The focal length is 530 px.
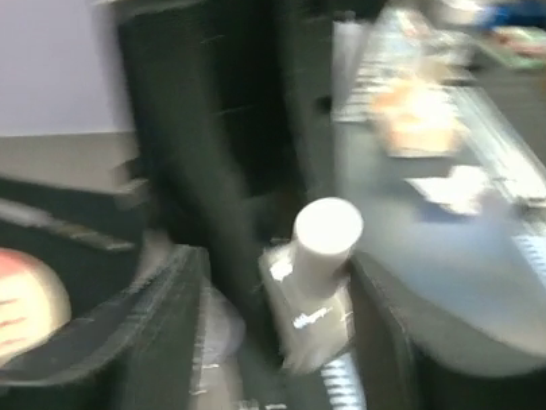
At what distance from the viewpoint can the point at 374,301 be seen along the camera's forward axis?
0.350ft

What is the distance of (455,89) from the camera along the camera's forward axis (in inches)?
39.68

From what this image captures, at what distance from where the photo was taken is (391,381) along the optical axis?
92 millimetres

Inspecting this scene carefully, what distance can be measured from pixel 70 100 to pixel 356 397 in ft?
1.86

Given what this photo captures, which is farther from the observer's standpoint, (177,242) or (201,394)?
(201,394)

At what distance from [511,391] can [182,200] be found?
0.14 m

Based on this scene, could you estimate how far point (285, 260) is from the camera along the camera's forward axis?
16.1 cm

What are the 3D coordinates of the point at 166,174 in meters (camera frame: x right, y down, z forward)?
(-0.036, -0.010, 0.180)

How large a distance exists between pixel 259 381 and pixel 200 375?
0.06m

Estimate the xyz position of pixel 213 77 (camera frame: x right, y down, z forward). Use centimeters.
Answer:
(-2.0, -4.4, 18.3)

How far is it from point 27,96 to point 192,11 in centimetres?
69.3

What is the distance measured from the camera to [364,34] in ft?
1.69

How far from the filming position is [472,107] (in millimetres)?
979

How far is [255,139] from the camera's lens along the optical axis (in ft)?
0.68

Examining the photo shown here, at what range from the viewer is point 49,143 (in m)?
0.75

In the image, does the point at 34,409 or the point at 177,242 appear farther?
the point at 177,242

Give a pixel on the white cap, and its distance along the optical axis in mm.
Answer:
[326, 233], 133 mm
